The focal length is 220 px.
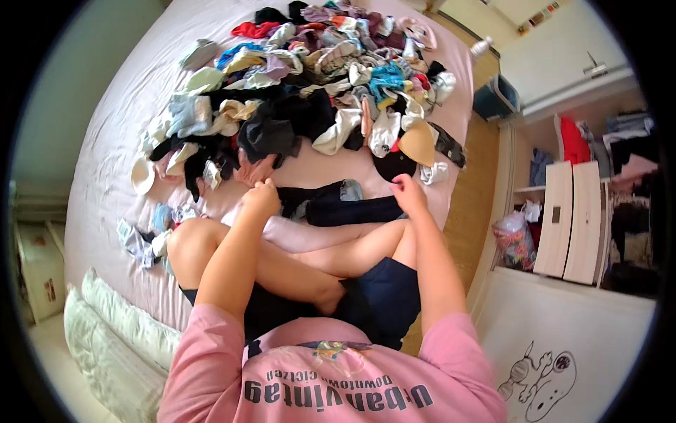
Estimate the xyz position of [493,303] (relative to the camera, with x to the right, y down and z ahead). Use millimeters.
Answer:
(826, 447, 856)

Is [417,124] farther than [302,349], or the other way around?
[417,124]

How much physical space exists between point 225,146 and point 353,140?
1.067ft

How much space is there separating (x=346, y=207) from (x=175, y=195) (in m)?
0.486

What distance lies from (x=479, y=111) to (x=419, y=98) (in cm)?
89.2

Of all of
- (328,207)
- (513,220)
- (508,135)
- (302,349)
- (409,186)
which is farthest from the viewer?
(508,135)

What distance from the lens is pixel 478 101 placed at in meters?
0.956

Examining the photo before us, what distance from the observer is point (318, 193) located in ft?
1.737

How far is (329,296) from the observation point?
1.541 ft

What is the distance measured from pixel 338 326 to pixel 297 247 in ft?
0.737

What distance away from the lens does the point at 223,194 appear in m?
0.510

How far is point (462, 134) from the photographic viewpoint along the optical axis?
1.975 feet

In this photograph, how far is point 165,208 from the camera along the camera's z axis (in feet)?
1.473

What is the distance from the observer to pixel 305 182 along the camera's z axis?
0.536 m

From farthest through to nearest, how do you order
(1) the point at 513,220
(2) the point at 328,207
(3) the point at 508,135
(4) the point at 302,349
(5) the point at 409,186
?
(3) the point at 508,135, (1) the point at 513,220, (2) the point at 328,207, (5) the point at 409,186, (4) the point at 302,349

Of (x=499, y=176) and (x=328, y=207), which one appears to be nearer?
(x=328, y=207)

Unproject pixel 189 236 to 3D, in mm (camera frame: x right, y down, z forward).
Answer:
(-269, 32, 325)

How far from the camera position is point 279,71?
0.413 meters

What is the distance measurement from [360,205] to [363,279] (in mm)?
197

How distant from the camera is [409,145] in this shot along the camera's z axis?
1.709ft

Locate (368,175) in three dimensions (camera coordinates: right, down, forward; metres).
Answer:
(0.082, -0.112, 0.553)

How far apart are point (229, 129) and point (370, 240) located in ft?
1.410
